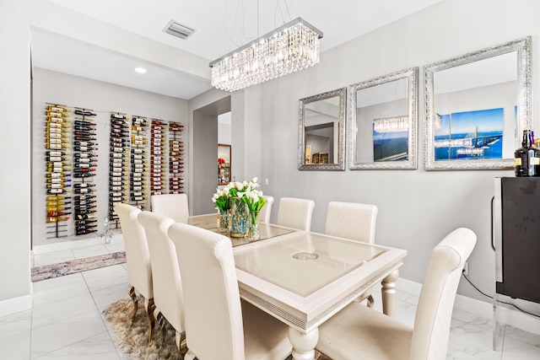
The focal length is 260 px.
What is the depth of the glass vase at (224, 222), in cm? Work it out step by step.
Endpoints: (227, 209), (226, 235)
Actual size ≈ 21.3 cm
Apparent size = sqrt((227 - 226)^2 + (235 - 209)^2) = 26 px
Depth = focal length * actual size / apparent size = 260 * 21.3 / 26 = 213.0 cm
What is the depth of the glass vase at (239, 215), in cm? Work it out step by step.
Endpoints: (240, 197), (239, 238)
Actual size ≈ 31.1 cm
Apparent size = sqrt((240 - 239)^2 + (238 - 197)^2) = 41 px
Depth = focal length * actual size / apparent size = 260 * 31.1 / 41 = 197.2 cm
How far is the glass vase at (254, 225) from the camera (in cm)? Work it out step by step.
Endpoints: (254, 211), (254, 239)
Actual size ≈ 22.0 cm
Apparent size = 239 - 211 = 28 px
Depth = focal length * actual size / apparent size = 260 * 22.0 / 28 = 204.3 cm
